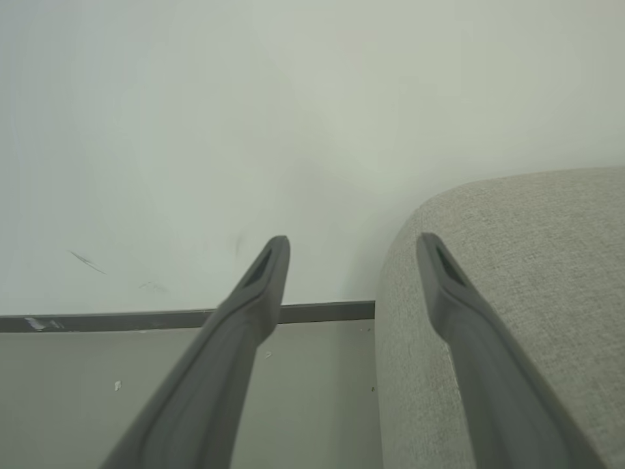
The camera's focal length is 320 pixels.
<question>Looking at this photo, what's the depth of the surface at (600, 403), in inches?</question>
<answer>About 4.5 in.</answer>
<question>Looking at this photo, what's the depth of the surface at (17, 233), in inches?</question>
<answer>About 19.6 in.</answer>
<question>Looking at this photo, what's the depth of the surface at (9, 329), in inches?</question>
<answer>About 25.8 in.</answer>
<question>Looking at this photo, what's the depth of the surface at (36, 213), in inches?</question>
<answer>About 18.5 in.</answer>
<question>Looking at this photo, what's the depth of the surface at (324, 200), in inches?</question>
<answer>About 16.4 in.</answer>
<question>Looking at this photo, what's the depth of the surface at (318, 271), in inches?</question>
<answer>About 19.8 in.</answer>
